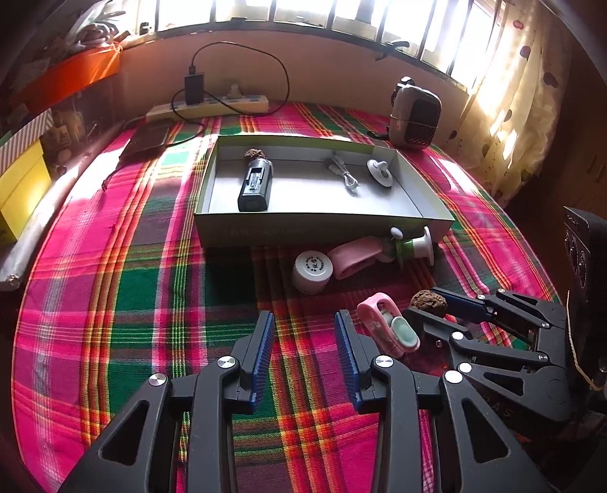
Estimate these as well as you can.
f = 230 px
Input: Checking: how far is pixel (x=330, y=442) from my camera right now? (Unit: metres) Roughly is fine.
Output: 0.11 m.
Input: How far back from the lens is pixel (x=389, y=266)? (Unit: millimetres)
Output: 198 mm.
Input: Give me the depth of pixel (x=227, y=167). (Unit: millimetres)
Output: 252 mm.
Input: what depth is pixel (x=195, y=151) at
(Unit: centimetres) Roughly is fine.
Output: 28 cm.
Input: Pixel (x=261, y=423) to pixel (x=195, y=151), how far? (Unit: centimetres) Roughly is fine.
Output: 32 cm.
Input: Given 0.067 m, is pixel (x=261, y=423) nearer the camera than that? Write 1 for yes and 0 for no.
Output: 0
